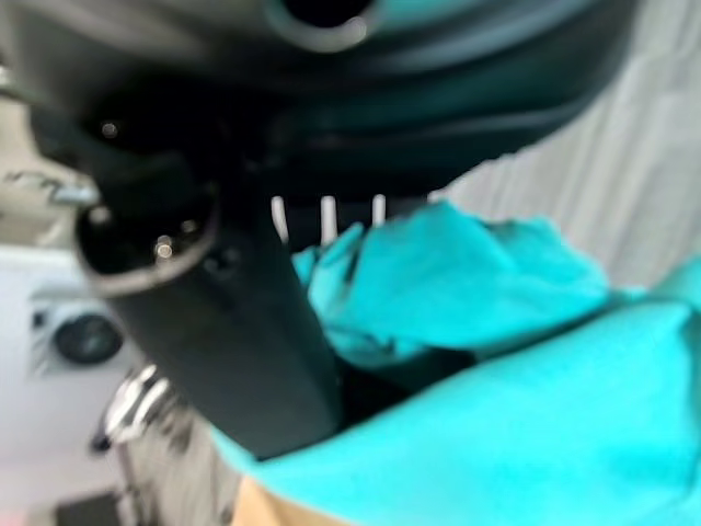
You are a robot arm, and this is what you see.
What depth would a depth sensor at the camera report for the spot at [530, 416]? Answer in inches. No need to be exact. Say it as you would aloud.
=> four inches
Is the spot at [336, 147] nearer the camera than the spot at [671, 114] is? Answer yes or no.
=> yes
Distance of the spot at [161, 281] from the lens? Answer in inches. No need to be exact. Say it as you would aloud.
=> two inches
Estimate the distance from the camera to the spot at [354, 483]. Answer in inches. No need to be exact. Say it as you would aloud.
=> four inches
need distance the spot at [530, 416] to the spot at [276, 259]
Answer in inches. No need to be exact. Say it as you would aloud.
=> three inches
